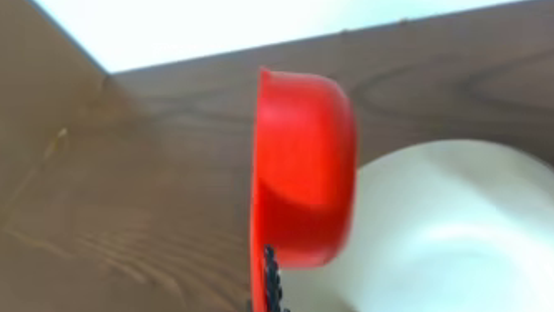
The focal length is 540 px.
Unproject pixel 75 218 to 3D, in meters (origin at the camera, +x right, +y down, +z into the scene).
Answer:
(-0.278, 0.086, 0.724)

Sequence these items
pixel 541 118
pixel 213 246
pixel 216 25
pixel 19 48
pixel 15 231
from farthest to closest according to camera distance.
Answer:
pixel 19 48 > pixel 15 231 > pixel 216 25 > pixel 213 246 > pixel 541 118

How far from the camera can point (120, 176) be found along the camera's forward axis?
730mm

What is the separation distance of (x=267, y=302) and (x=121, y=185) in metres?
0.650

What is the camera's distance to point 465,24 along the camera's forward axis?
0.533 metres

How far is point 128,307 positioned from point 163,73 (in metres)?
0.429

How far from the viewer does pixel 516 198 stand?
295 millimetres

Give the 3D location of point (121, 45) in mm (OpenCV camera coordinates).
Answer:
(-261, -184, 899)

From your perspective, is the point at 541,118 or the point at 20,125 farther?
the point at 20,125

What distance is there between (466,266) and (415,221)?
0.041 meters

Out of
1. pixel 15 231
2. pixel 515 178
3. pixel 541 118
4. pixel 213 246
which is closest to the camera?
pixel 515 178

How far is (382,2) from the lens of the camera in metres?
0.583

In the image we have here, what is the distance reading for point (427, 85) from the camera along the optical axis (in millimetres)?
506

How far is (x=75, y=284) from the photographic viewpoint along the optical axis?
2.043 ft

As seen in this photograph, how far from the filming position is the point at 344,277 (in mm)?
346

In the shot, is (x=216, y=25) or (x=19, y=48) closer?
(x=216, y=25)

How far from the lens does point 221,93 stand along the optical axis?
0.715 m

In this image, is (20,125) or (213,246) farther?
(20,125)

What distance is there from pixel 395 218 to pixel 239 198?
238 millimetres

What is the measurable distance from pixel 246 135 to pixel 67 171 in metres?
0.373

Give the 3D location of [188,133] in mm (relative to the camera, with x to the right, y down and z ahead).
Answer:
(-116, -29, 696)

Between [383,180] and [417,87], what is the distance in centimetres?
20.6

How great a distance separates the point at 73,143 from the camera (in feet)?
2.931
